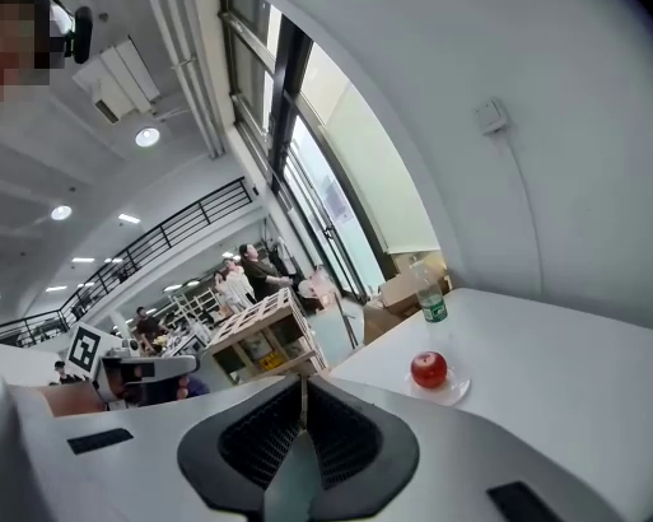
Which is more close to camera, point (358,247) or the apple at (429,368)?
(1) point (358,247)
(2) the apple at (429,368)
(2) the apple at (429,368)
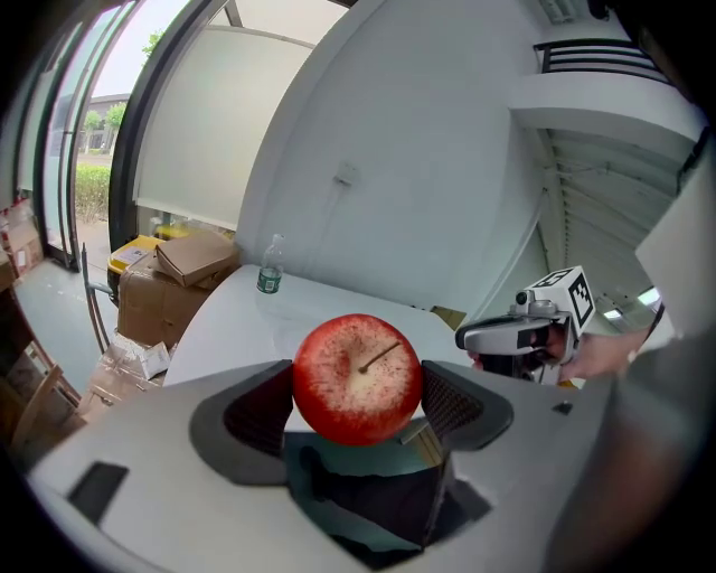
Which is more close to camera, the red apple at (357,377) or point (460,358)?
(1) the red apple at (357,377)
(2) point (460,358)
(1) the red apple at (357,377)
